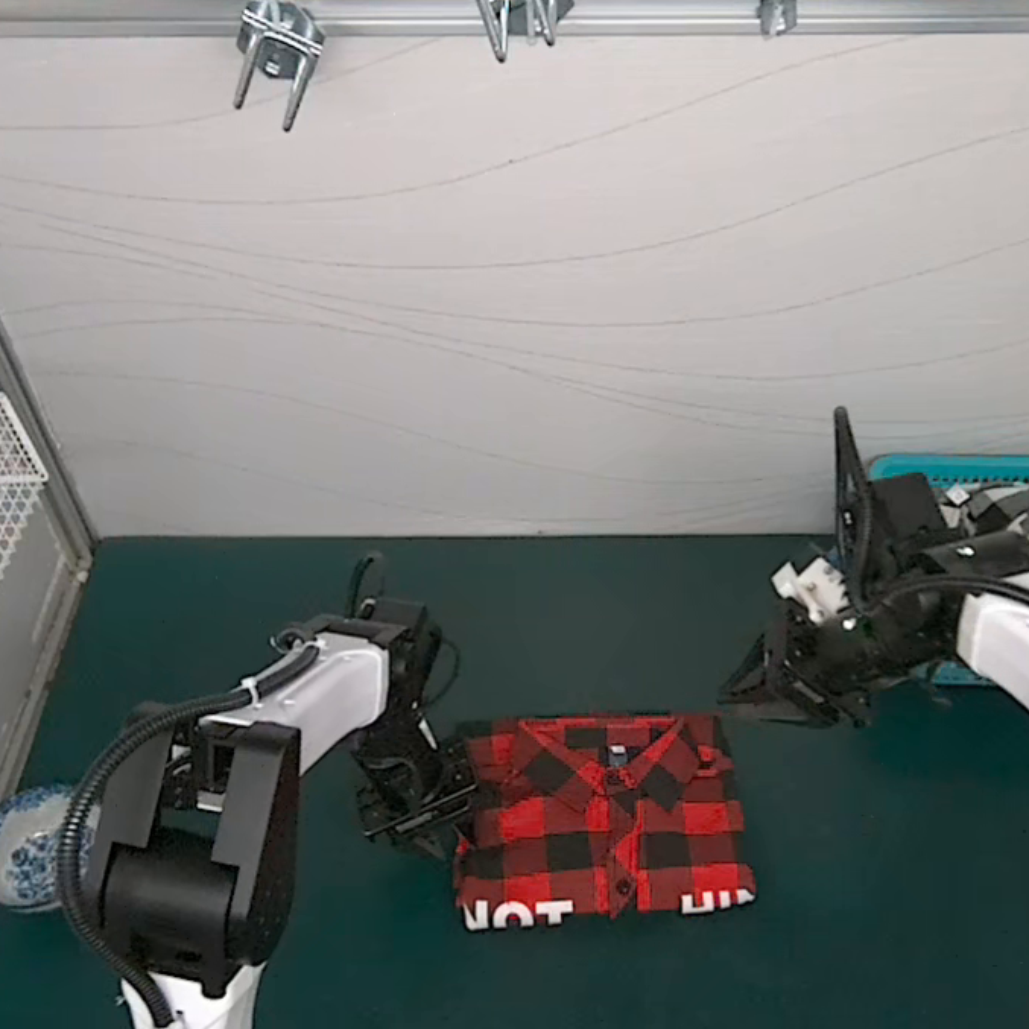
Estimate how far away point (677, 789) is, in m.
0.993
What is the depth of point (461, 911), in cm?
93.5
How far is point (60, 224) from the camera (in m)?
0.988
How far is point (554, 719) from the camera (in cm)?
101.9
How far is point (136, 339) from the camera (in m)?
1.077
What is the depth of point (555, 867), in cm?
95.8
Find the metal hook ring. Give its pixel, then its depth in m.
(778, 14), 0.805 m
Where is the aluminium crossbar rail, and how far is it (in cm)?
(683, 0), 81.1 cm
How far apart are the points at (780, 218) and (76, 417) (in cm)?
73.7
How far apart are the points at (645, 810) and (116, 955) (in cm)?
50.4
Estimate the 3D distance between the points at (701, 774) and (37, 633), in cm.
73.1
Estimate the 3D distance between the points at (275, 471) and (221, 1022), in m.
0.738
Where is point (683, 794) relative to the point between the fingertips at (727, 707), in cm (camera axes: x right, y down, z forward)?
-2.7, 8.3, 8.9
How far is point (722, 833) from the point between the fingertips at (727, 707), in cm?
12.6
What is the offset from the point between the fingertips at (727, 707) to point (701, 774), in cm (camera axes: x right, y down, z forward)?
-0.8, 6.8, 11.1
